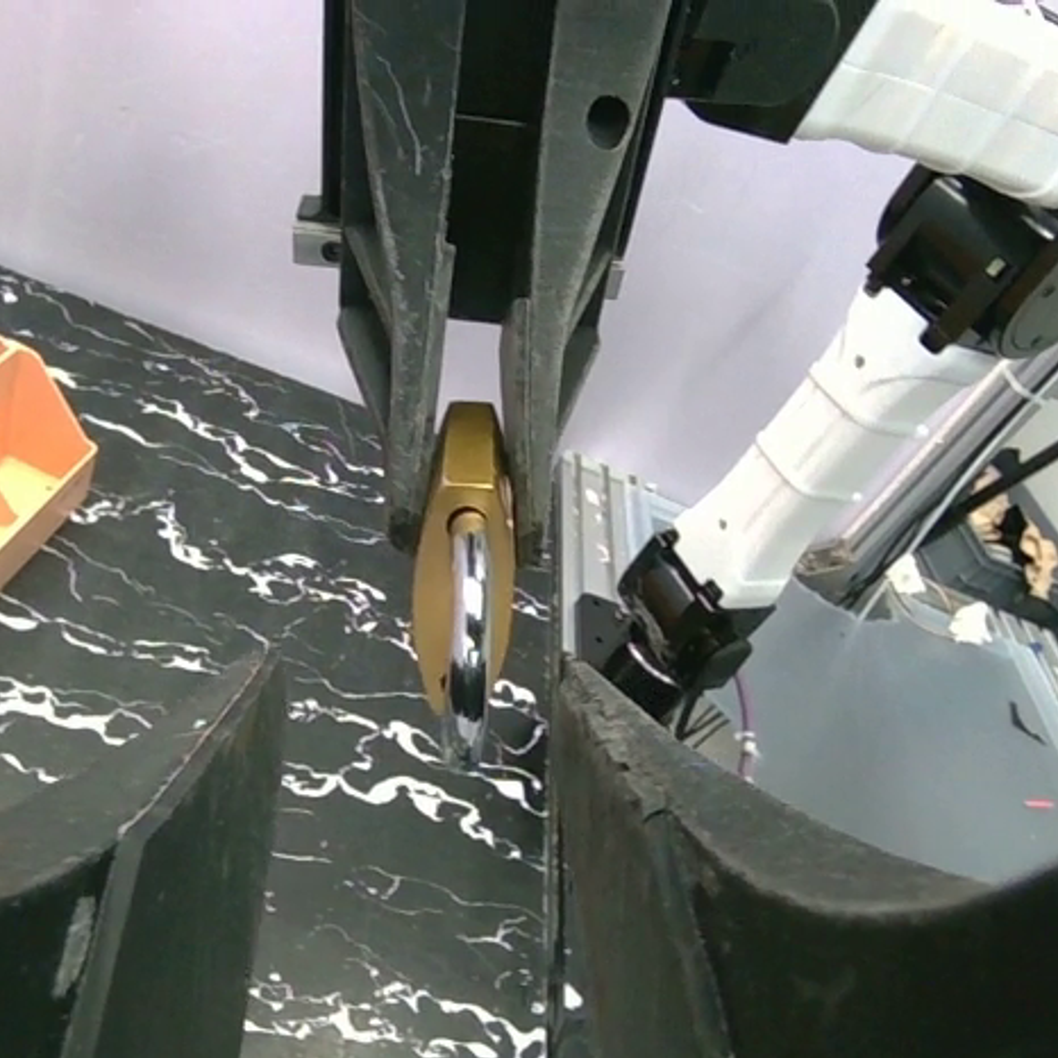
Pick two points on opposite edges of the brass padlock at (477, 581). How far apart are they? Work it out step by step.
Physical size ≈ 1.7 cm
Opposite edges: (415, 578), (515, 583)
Size in the image = sqrt((515 - 415)^2 + (583 - 578)^2) = 100 px
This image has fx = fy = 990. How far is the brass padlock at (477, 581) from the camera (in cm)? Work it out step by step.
Depth = focal length * physical size / size in the image = 990 * 1.7 / 100 = 16.8 cm
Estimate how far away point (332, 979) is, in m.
0.486
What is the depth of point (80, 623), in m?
0.582
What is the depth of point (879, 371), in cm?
49.2
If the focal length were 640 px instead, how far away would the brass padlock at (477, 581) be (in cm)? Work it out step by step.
Depth = focal length * physical size / size in the image = 640 * 1.7 / 100 = 10.9 cm
